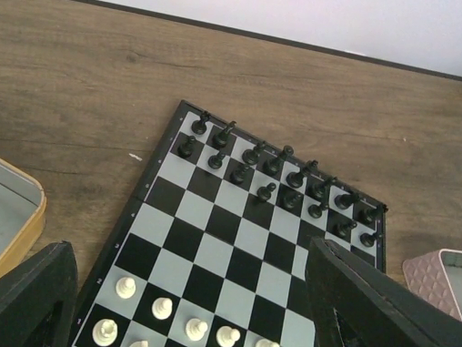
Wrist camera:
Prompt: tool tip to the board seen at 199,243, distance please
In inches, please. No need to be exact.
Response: Approx. 10 inches.

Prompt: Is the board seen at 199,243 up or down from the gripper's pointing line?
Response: Down.

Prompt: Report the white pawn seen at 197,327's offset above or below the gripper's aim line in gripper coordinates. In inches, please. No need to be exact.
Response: Down 7 inches.

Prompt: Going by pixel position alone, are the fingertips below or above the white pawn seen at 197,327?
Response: Above.

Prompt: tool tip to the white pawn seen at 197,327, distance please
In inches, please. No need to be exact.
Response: Approx. 9 inches.

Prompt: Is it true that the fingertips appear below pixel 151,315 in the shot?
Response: No.

